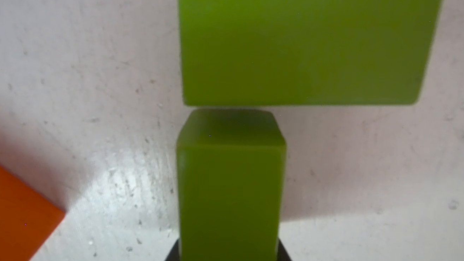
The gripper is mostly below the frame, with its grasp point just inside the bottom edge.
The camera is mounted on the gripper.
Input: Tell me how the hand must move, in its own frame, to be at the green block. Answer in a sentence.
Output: That's 0.1 cm left, 3.2 cm up and 1.3 cm back.
